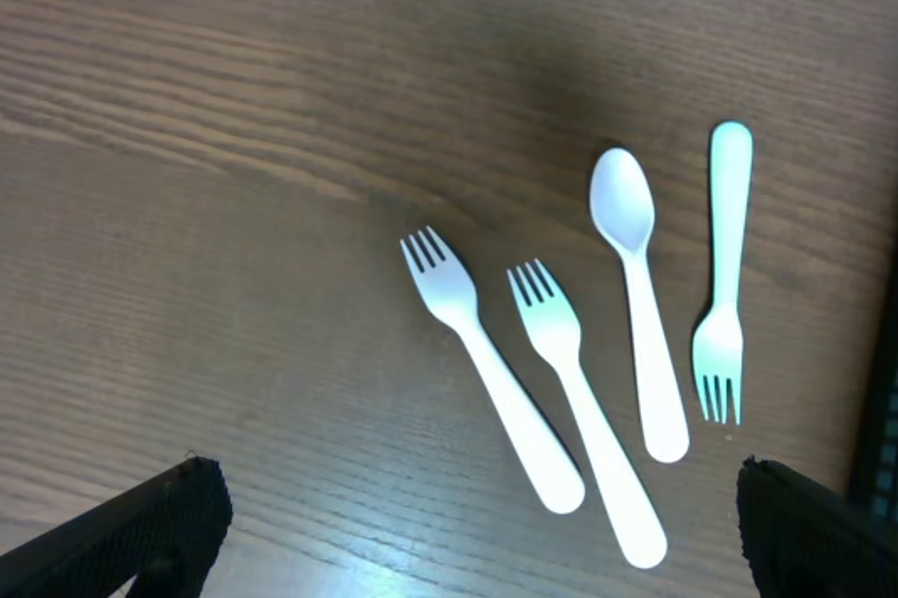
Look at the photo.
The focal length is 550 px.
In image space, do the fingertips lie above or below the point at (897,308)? below
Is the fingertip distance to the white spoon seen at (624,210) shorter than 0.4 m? yes
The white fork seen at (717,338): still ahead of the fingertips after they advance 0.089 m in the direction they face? yes
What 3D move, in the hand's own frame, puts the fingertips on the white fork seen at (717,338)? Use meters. right 0.124, then down 0.070, then forward 0.170
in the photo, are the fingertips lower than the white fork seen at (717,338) yes
